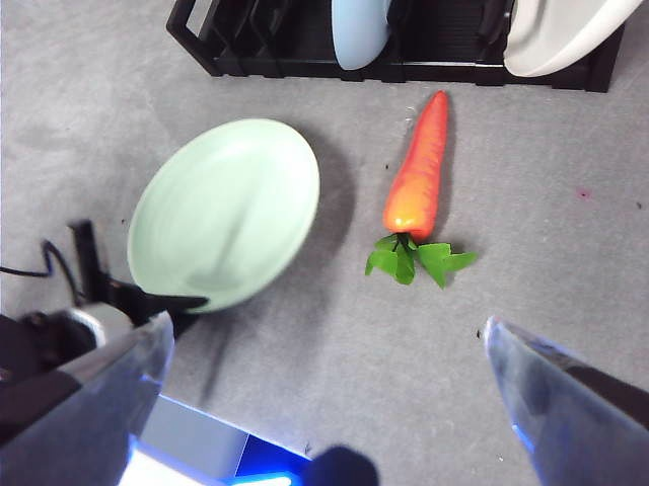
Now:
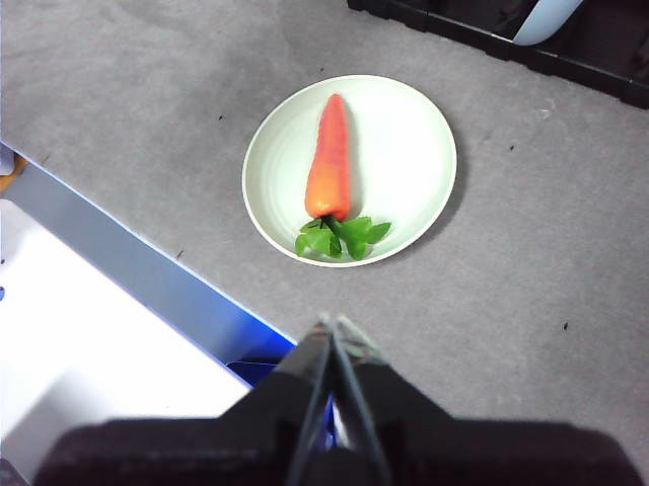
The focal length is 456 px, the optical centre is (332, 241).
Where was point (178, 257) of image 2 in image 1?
hidden
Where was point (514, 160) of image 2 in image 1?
[391, 179]
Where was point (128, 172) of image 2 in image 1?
[55, 300]
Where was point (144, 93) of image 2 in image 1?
[54, 219]
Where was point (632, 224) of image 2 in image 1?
[516, 208]
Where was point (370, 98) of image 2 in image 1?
[246, 160]
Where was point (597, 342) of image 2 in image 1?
hidden
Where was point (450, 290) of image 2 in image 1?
[363, 328]
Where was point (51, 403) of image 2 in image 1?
out of view
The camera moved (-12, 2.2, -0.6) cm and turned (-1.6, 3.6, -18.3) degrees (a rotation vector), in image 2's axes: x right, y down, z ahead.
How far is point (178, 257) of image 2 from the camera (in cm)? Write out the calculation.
Match in image 1: hidden, so can't triangulate
Depth ≈ 44.1 cm
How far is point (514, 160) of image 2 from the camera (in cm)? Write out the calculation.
Match in image 1: (391, 179)
Lens distortion: small
With the camera's turn undone = (391, 179) rotated by (1.6, -3.6, 18.3) degrees = (381, 184)
Disparity in x = 381 − 514 = -133 px
Pixels from centre = 381 − 332 = 49 px
Depth = (focal length × move right − pixels from centre × move ahead) ÷ disparity = (456 × (-12) − 49 × (-0.6)) ÷ (-133) = (-5472 − (-29.4)) ÷ (-133) = -5442.6 ÷ (-133) = 40.9 cm
